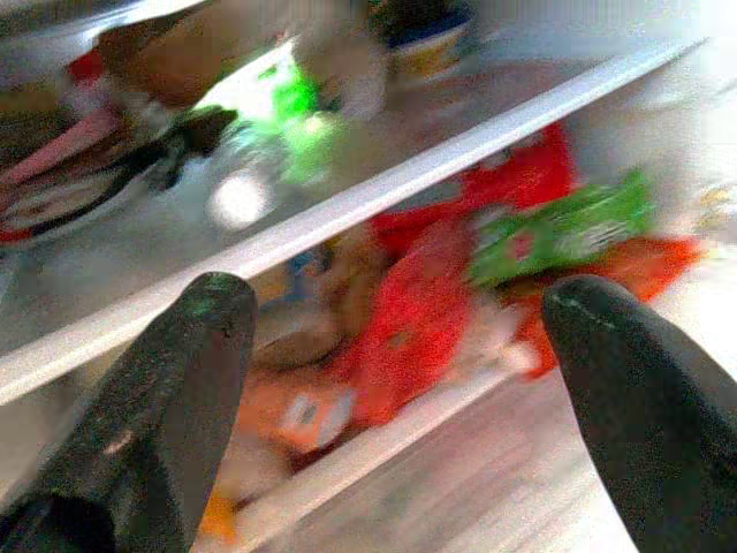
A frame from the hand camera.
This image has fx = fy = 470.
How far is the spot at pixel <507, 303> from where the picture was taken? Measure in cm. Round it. 39cm.
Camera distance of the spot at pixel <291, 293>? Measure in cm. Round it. 39cm.
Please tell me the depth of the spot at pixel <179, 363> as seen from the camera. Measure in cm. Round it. 7cm.
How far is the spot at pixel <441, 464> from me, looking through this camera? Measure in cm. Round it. 43cm.
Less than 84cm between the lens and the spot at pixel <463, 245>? Yes.
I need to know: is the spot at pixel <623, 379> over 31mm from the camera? Yes.
